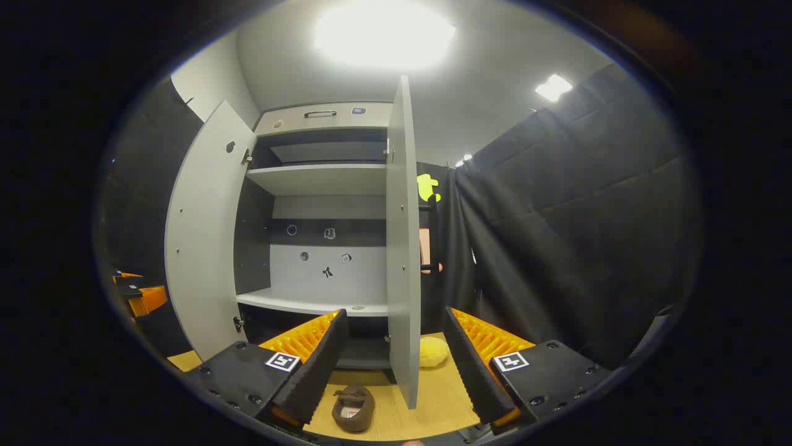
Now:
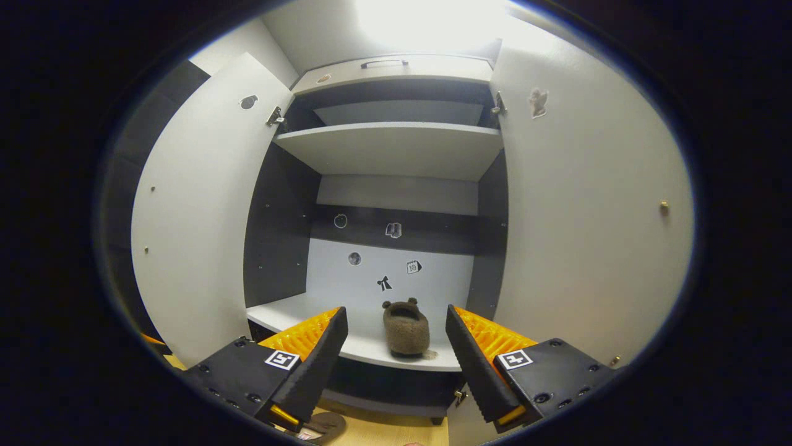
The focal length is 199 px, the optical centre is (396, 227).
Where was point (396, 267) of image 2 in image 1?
[334, 259]
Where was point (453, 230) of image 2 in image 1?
[371, 230]
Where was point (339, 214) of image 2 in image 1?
[290, 224]
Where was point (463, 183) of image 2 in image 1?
[376, 197]
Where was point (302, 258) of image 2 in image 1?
[266, 259]
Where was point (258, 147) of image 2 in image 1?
[237, 180]
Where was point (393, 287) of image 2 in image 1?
[334, 274]
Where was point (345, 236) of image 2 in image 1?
[295, 241]
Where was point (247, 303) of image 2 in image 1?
[237, 293]
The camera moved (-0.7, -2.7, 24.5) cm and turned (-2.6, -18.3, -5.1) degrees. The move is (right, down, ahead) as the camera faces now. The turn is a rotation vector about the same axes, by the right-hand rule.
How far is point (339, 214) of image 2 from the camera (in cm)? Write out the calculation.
Same point in image 1: (290, 224)
Lens distortion: too large to triangulate
Depth by eye ≈ 58.5 cm
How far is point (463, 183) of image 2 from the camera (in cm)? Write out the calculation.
Same point in image 1: (376, 197)
Lens distortion: too large to triangulate
Depth by eye ≈ 54.1 cm
